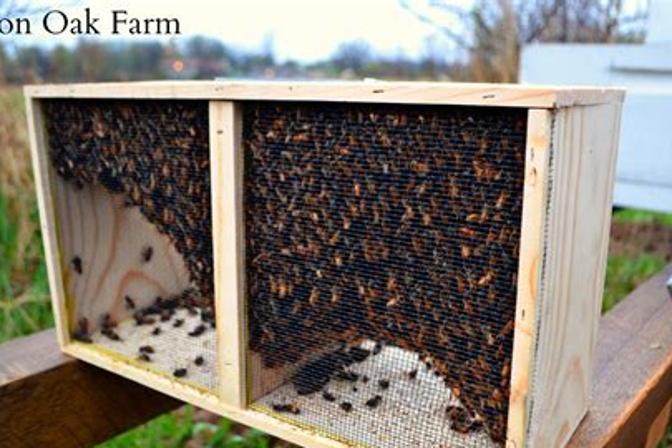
the box top rail measured length: 0.369 metres
length (the wooden bee package box): 0.393 metres
viewer distance to the box top rail: 0.662 metres
the wooden bee package box or the wooden box frame farther away: the wooden bee package box
camera range to the wooden side panel at [571, 277]: 0.676 metres
